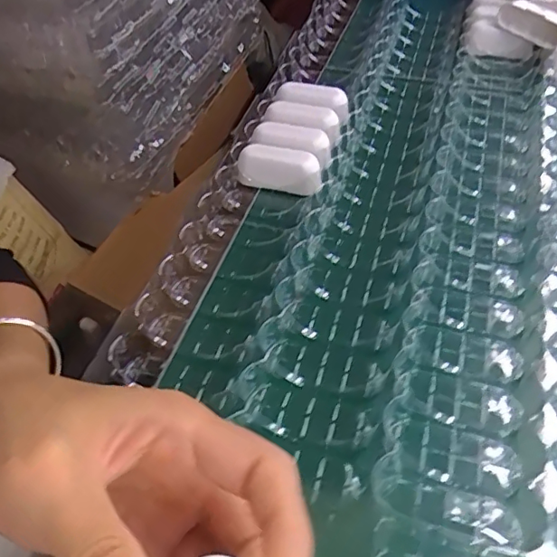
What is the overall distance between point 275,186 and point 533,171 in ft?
0.659

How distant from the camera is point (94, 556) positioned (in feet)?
0.480

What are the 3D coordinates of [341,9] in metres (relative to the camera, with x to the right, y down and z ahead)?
(0.070, -0.299, 0.586)

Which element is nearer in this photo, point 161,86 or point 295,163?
point 295,163

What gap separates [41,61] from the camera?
0.753 m

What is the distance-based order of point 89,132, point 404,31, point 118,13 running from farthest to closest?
1. point 89,132
2. point 118,13
3. point 404,31

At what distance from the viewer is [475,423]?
280 millimetres

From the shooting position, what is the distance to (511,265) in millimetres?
352

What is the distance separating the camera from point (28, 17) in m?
0.736

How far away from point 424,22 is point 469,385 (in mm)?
445

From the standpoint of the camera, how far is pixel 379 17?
57.6 centimetres

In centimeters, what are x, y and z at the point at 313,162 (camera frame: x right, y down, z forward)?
(2.6, -8.7, 39.3)

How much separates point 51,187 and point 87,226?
96 mm

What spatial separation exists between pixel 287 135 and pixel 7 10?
0.580m

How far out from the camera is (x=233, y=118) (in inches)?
55.01

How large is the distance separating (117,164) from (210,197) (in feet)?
1.990

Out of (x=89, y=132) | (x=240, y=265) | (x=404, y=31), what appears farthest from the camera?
(x=89, y=132)

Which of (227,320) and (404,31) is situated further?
(404,31)

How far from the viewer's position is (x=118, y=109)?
83.1 cm

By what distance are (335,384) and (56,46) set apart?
674 millimetres

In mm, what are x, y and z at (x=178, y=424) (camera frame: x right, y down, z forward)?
(-33, 48, 174)

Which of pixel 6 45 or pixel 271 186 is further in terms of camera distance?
pixel 6 45

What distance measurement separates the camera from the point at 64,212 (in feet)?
3.362
